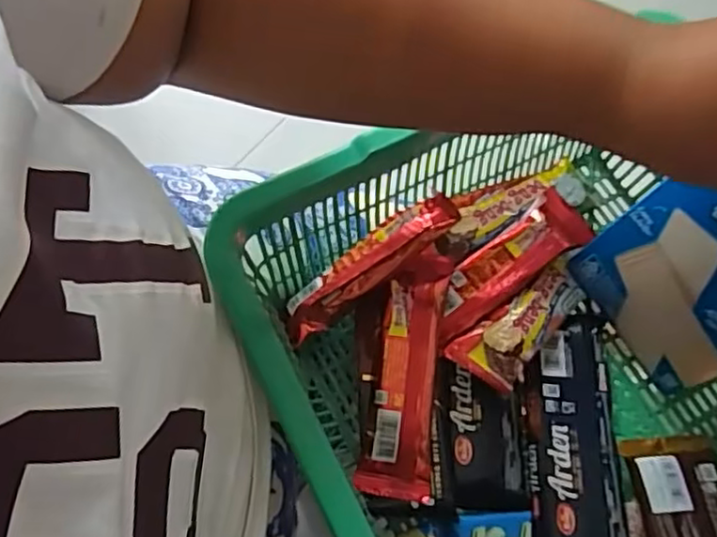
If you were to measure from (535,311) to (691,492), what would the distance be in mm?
144

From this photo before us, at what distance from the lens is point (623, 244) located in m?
0.431

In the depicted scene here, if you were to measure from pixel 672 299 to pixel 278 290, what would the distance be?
247 mm

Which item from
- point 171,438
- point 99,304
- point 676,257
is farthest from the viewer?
point 676,257

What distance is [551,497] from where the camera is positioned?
1.379 ft

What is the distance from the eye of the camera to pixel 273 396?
354mm

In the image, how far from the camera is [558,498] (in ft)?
1.372

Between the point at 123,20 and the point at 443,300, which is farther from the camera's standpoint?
the point at 443,300

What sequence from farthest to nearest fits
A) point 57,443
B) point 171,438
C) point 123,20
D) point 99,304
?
point 123,20 > point 171,438 > point 99,304 > point 57,443

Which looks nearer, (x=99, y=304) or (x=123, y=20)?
(x=99, y=304)

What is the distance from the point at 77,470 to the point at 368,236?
1.021 ft

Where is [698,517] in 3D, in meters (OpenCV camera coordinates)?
(0.207, 0.152, 0.423)

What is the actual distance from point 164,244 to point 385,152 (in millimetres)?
196

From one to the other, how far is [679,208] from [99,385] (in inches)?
13.02

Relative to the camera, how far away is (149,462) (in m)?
0.203

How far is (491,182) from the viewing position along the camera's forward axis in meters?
0.497

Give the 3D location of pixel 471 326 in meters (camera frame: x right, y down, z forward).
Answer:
(0.074, 0.038, 0.446)

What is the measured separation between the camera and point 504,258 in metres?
0.466

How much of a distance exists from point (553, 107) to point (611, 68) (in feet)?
0.086

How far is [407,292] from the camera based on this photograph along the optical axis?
1.504 ft

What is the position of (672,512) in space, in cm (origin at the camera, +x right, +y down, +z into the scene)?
(19.1, 14.9, 42.1)

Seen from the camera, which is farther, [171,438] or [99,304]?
[171,438]

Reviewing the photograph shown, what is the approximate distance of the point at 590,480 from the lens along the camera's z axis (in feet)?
1.391
